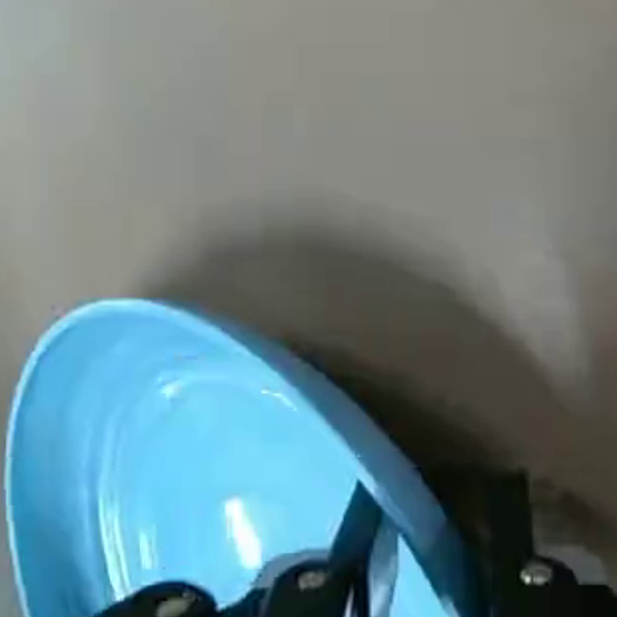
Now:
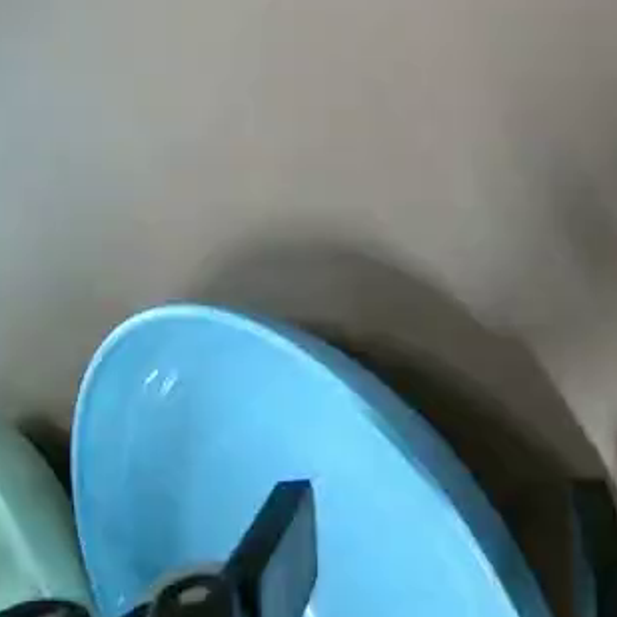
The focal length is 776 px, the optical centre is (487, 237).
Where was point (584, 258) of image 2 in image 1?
[238, 310]
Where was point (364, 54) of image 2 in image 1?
[116, 113]
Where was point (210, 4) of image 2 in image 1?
[12, 30]
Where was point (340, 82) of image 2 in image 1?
[98, 127]
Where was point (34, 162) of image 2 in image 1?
out of view
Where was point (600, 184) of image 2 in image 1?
[252, 261]
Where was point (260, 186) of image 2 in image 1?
[36, 187]
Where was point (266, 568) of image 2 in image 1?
on the gripper
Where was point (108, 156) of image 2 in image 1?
out of view
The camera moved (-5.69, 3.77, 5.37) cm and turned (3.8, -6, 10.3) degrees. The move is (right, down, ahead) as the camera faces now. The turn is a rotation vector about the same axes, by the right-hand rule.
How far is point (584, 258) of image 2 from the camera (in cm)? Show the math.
Same point in image 1: (238, 310)
Lens distortion: small
With the camera's turn undone = (238, 310) rotated by (-3.8, 6, -10.3) degrees = (344, 395)
Shift in x = 344 - 584 = -240 px
Pixels from centre = 344 - 487 = -143 px
Depth = (focal length * move right - pixels from centre * move ahead) / shift = (776 * (-5.69) - (-143) * 5.37) / (-240) = (-4415.44 - (-767.91)) / (-240) = -3647.53 / (-240) = 15.2 cm
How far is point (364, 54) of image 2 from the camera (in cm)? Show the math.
Same point in image 1: (116, 113)
Lens distortion: small
With the camera's turn undone = (116, 113) rotated by (-3.8, 6, -10.3) degrees = (202, 227)
Shift in y = 227 - 54 = 173 px
Pixels from centre = 227 - 237 = -10 px
Depth = (focal length * move down - pixels from centre * move ahead) / shift = (776 * 3.77 - (-10) * 5.37) / 173 = (2925.52 - (-53.7)) / 173 = 2979.22 / 173 = 17.2 cm
